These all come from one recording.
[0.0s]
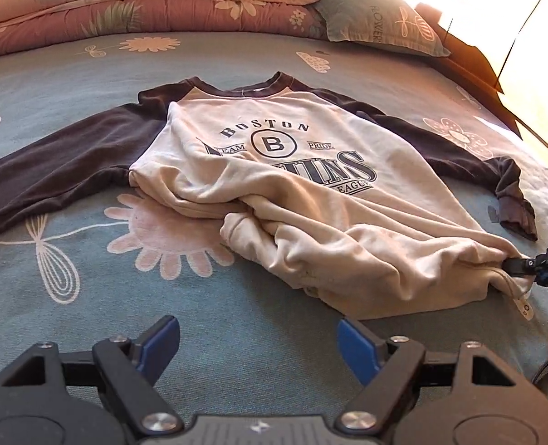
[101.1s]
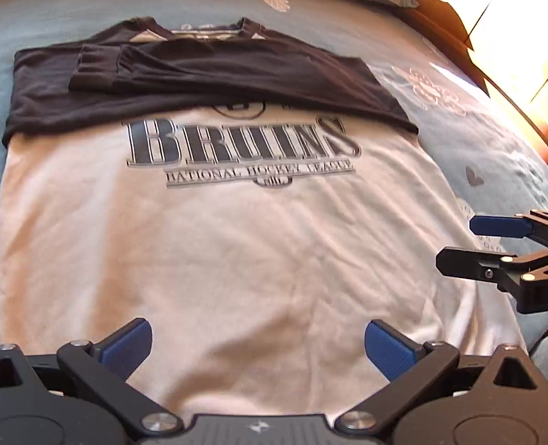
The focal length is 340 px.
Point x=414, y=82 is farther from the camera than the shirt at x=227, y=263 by 33.4 cm.
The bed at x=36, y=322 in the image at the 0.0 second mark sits 21.4 cm from the camera.
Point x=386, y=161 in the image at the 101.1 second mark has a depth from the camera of 34.9 cm.
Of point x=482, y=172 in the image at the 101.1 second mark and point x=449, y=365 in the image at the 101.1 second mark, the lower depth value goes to point x=449, y=365 in the image at the 101.1 second mark.
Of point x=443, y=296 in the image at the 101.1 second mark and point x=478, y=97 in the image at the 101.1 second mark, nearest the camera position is point x=443, y=296 in the image at the 101.1 second mark.
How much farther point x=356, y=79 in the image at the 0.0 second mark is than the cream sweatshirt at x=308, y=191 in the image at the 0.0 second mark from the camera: 37.2 cm.
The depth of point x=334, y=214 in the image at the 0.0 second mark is 33.1 cm.
